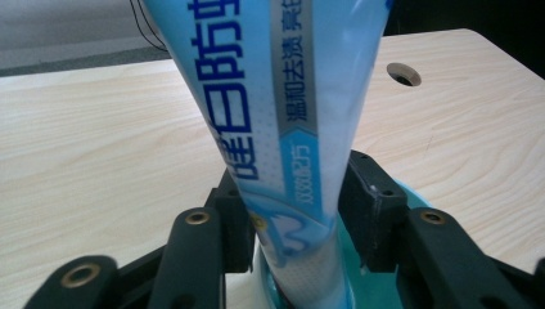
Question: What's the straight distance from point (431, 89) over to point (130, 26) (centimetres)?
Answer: 144.7

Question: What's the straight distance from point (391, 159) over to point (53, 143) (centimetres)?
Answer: 30.1

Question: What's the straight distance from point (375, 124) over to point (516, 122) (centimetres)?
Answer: 20.4

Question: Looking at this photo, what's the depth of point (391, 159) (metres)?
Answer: 0.279

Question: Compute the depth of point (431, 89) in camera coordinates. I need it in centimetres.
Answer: 36.6

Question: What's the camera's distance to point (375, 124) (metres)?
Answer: 0.306

